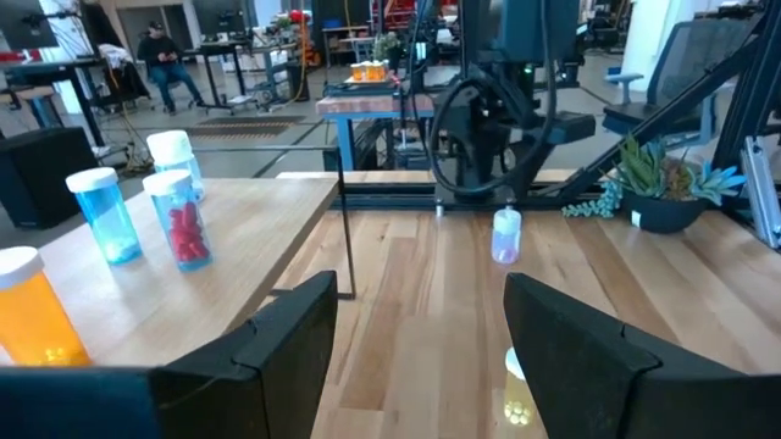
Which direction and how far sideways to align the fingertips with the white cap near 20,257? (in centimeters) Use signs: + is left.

16.3

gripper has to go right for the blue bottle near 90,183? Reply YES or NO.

NO

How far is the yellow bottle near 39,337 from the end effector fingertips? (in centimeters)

17.6

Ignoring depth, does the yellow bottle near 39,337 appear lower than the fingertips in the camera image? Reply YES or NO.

YES

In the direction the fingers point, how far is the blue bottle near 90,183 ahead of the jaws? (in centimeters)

14.7

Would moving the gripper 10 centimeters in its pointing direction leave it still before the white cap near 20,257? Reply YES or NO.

NO

